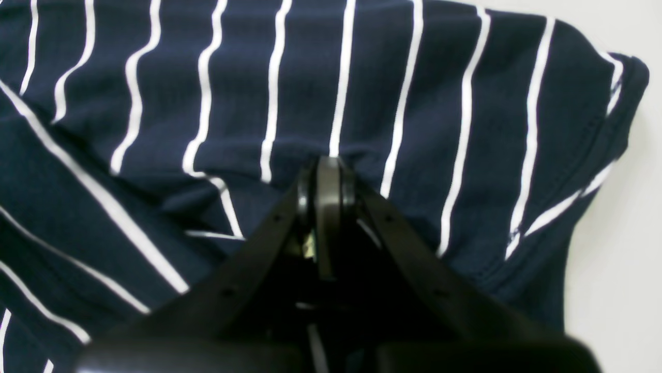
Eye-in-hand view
<question>Which lies at a shorter distance from the camera: the spot at pixel 394,247 or the spot at pixel 355,83? Reply in plain English.</question>
<answer>Pretty sure it's the spot at pixel 394,247.</answer>
<question>Let me know the depth of the T-shirt at 439,103. Reply in plain English.</question>
<answer>12.1 centimetres or so.</answer>
<question>In this photo, does the spot at pixel 132,17 lie less than 6.5 centimetres from the point the shot was taken from? Write 1 for yes and 0 for no.</question>
<answer>0</answer>
